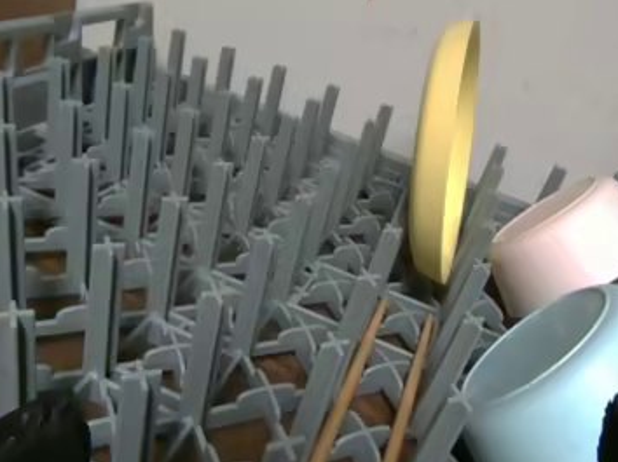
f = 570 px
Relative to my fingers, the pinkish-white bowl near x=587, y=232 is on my right.
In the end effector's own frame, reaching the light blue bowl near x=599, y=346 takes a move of 10.2 cm right, 6.7 cm down and 10.6 cm forward.
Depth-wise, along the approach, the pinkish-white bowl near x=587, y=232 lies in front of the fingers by 23.3 cm.
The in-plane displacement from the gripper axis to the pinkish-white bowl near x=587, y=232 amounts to 15.0 cm right and 8.2 cm down.
